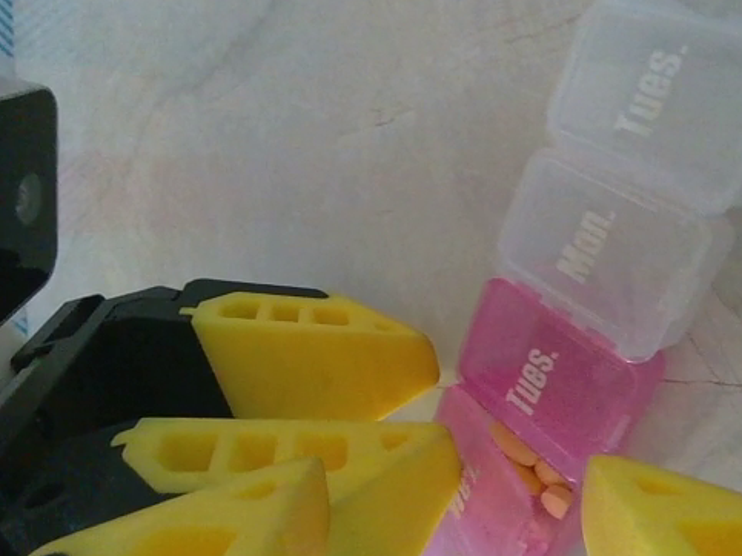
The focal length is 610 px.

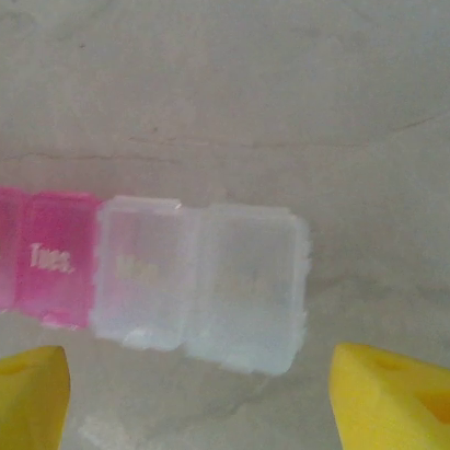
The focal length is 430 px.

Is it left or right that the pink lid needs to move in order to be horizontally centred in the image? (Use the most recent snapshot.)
right
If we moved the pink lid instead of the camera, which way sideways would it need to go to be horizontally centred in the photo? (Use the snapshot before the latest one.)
left
